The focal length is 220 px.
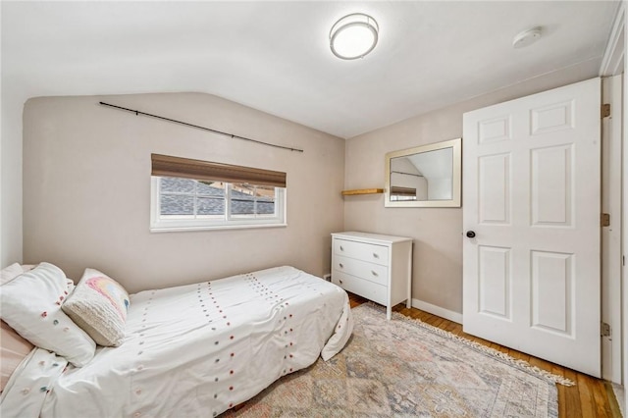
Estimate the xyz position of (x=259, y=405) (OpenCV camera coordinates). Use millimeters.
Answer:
(-322, 1165, 1299)

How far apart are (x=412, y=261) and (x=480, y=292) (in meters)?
0.71

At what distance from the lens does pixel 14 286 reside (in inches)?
38.2

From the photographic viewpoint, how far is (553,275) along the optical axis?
1.63 meters

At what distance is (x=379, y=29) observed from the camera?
1.33 m

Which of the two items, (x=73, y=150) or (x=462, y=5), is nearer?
(x=462, y=5)

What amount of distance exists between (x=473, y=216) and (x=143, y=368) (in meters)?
2.55

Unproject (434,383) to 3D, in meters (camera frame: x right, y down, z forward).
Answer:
(0.80, 1.15, 1.45)

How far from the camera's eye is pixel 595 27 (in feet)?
4.36

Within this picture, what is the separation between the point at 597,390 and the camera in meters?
1.39

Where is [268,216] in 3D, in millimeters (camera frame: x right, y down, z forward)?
(-554, 89, 2662)

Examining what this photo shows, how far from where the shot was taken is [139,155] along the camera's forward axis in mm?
1798

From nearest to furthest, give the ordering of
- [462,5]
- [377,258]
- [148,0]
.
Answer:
[148,0]
[462,5]
[377,258]

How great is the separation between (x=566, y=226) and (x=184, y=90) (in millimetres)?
3244

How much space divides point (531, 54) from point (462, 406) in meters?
2.37

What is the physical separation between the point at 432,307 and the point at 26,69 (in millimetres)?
3595

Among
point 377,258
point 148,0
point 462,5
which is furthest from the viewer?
point 377,258

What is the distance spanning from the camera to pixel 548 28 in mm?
1340

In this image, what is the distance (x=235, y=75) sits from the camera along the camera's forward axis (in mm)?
1819

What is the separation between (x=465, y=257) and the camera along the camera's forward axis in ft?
6.70

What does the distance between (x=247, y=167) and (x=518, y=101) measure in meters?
2.48

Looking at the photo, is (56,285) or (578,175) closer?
(56,285)

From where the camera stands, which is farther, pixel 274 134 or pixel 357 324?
pixel 274 134
